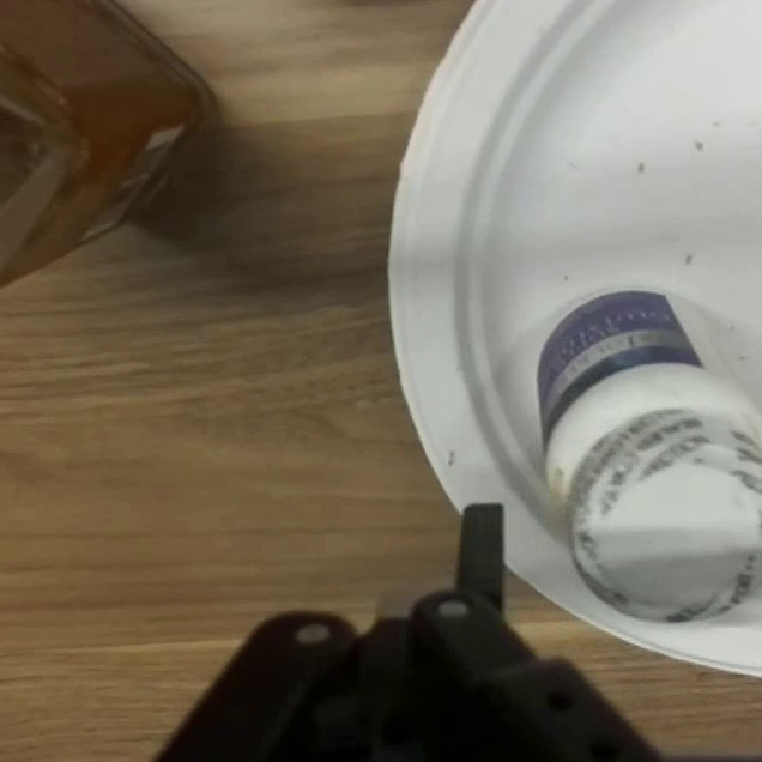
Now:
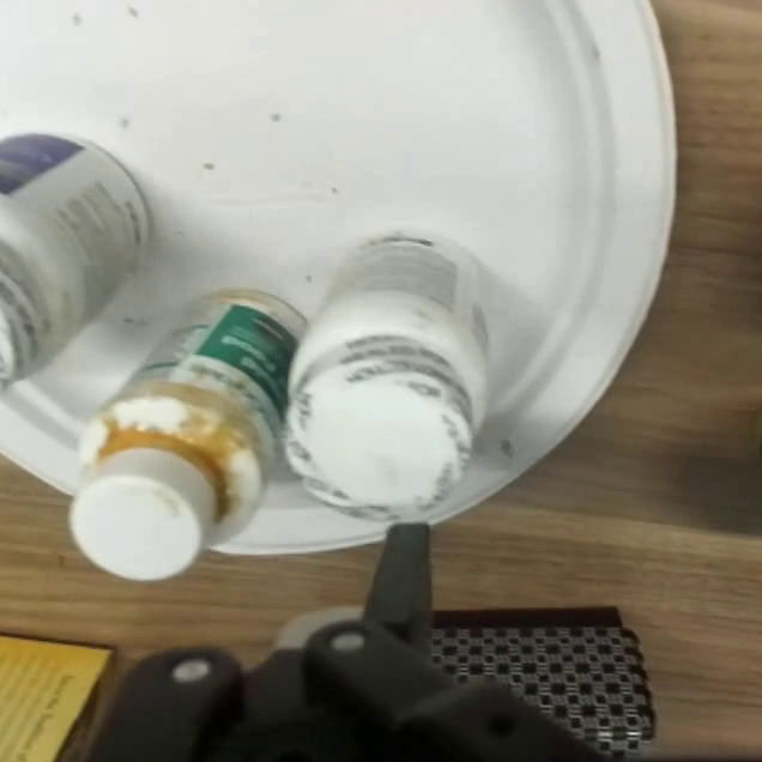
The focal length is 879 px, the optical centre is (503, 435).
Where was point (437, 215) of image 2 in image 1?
out of view
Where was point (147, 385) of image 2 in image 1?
out of view
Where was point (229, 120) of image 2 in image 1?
out of view
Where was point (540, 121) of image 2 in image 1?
out of view
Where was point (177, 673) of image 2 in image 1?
on the gripper
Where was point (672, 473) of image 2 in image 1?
out of view
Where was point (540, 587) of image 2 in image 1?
out of view
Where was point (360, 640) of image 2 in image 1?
on the gripper
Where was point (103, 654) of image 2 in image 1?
out of view
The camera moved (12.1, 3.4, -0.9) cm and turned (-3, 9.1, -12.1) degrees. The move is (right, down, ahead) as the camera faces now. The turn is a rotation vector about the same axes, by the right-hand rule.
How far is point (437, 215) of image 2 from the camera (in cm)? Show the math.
Match in image 1: out of view, so can't triangulate
Estimated depth ≈ 24.6 cm
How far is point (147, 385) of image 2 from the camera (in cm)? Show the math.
Match in image 1: out of view, so can't triangulate
Estimated depth ≈ 19.7 cm
